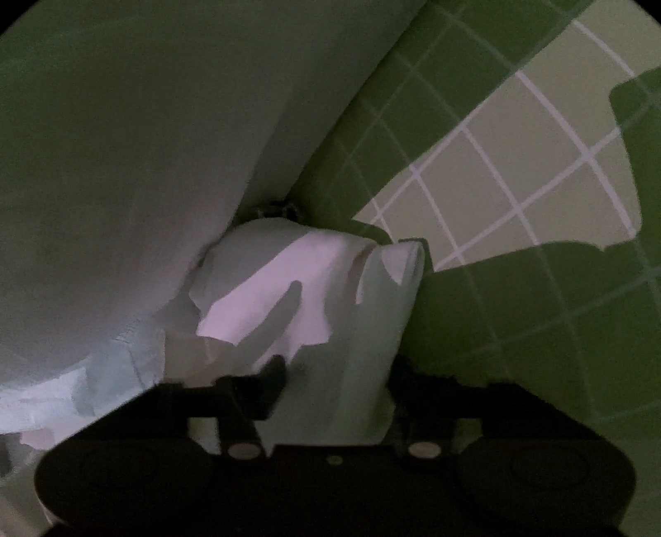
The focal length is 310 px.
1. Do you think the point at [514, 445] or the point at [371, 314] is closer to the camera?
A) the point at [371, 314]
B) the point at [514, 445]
B
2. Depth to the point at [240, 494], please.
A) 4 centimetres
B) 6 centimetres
A
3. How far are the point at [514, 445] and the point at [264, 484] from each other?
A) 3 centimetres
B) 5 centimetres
B
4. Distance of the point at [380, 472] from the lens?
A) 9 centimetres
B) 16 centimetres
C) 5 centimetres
C
